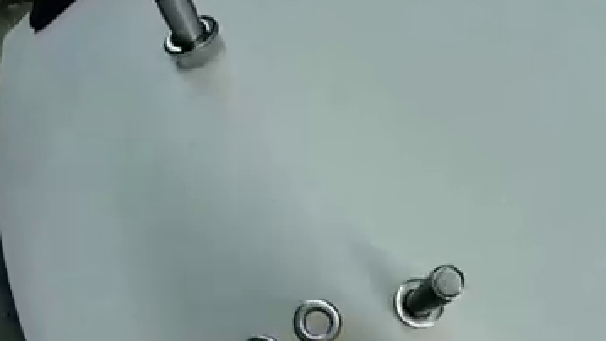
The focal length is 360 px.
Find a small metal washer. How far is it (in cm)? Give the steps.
Position in the image: (313, 308)
Opposite edges: (294, 323), (340, 323)
Apparent size = 340 - 294 = 46 px
Actual size ≈ 1.9 cm
Depth = focal length * actual size / apparent size = 360 * 1.9 / 46 = 14.9 cm
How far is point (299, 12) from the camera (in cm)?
21.3
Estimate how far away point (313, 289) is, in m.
0.149
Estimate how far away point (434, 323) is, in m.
0.141
